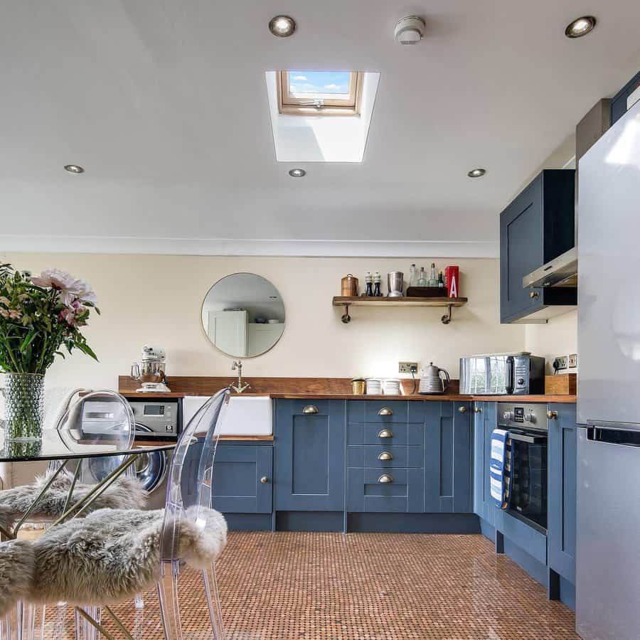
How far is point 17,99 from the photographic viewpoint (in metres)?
2.67

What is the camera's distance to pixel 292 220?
4.36 meters

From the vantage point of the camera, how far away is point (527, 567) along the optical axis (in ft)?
9.69

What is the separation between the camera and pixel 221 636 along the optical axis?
1808mm

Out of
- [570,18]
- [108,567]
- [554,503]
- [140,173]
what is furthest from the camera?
[140,173]

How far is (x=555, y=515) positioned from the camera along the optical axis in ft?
8.07

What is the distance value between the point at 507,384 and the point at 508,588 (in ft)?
4.31

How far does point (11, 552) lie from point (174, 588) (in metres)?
0.41

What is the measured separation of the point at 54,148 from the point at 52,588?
8.60ft

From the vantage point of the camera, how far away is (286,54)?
229 centimetres

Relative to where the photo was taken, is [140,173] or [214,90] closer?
[214,90]

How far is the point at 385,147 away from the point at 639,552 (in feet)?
7.50

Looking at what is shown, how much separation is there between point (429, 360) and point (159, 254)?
2.34 meters

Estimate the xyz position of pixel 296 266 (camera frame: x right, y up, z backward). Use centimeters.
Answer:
(-19, 44, -467)

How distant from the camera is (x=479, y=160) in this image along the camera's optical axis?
3.28 metres

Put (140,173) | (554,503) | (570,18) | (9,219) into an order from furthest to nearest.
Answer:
1. (9,219)
2. (140,173)
3. (554,503)
4. (570,18)

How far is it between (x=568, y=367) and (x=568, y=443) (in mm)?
1318

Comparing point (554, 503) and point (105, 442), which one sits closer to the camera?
point (105, 442)

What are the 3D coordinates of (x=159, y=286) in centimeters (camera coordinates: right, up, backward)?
(-130, 27, -464)

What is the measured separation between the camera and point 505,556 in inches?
129

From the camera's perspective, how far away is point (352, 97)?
3.27 m

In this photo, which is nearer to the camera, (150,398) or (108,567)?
(108,567)

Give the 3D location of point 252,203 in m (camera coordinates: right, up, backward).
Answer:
(-0.48, 0.83, -4.09)
